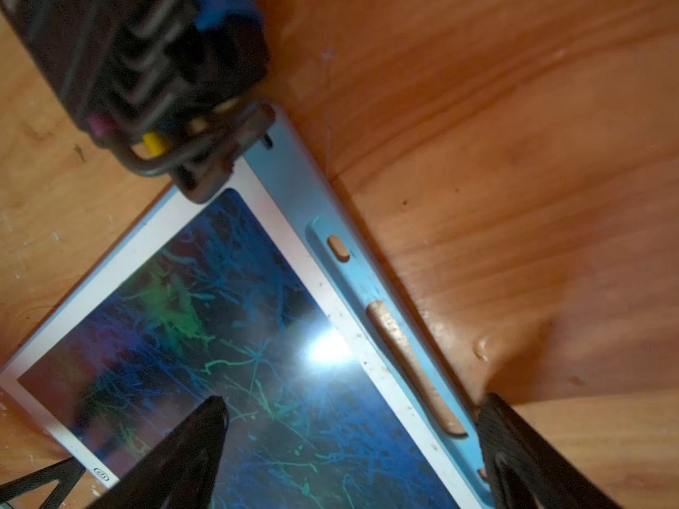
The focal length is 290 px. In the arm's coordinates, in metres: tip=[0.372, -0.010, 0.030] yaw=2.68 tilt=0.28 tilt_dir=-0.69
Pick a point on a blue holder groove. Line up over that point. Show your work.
Blue holder groove: at (364, 281)
Where the gripper would land: (364, 383)
Gap right in the image ~ -0.001 m
Gap up in the image ~ 0.040 m
Image right, in the arm's axes = (cos(yaw), sin(yaw)) = (cos(2.68), sin(2.68)) = (-0.895, 0.445)
Image up, in the arm's axes = (-sin(yaw), cos(yaw)) = (-0.445, -0.895)
Move = gap right * image right + gap up * image up = -0.001 * (-0.895, 0.445) + 0.040 * (-0.445, -0.895) = (-0.017, -0.036) m
Goal = tip + move = (0.372, -0.010) + (-0.017, -0.036) = (0.355, -0.046) m
Length of the move = sqrt((-0.017)**2 + (-0.036)**2) = 0.040 m
Lined up before moving (within 0.02 m)? 0.040 >= 0.02, so no
